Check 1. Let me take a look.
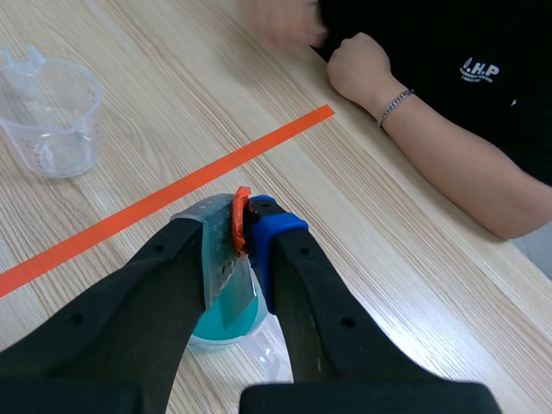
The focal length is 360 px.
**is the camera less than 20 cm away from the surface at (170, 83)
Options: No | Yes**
No

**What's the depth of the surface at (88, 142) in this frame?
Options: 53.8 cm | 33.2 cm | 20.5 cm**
33.2 cm

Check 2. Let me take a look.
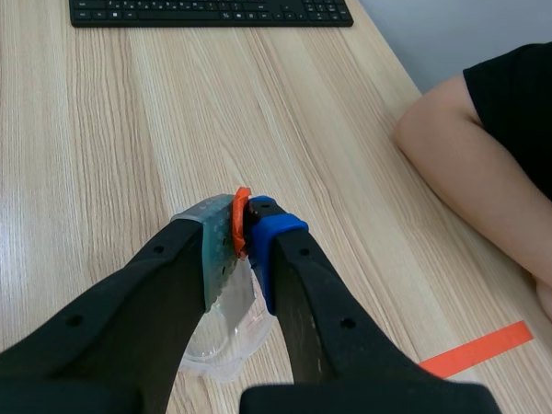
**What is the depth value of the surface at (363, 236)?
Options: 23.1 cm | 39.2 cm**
39.2 cm

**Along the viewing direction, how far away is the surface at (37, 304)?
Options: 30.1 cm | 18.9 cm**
30.1 cm

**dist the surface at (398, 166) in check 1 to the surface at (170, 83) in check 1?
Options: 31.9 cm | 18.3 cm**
31.9 cm

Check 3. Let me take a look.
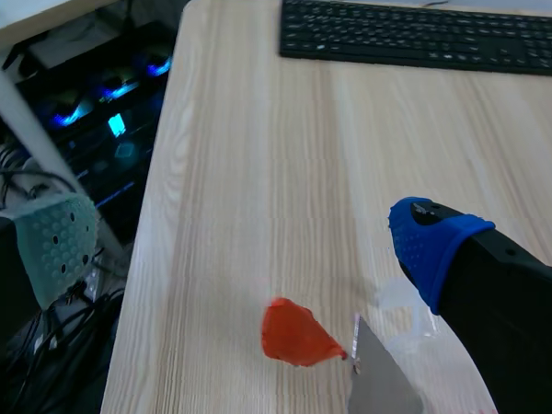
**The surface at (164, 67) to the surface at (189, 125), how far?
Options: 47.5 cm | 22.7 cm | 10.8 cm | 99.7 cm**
47.5 cm

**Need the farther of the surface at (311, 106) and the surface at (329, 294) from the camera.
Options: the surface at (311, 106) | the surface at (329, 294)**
the surface at (311, 106)

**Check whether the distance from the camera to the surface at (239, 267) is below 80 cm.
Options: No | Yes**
Yes

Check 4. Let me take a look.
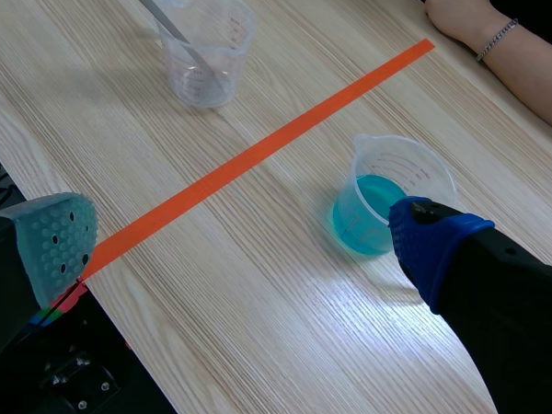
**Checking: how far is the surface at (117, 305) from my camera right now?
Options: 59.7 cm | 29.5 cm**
29.5 cm

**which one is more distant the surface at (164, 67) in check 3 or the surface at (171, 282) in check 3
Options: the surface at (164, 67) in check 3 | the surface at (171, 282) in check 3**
the surface at (164, 67) in check 3

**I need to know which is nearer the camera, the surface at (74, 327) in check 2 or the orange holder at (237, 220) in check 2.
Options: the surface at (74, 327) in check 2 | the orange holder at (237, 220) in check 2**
the surface at (74, 327) in check 2

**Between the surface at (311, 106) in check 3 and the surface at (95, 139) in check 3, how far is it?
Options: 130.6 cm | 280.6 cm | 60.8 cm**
60.8 cm

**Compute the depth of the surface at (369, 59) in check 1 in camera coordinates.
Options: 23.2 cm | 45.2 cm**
45.2 cm

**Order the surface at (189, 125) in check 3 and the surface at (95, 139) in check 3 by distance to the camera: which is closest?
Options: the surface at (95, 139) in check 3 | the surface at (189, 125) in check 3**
the surface at (189, 125) in check 3

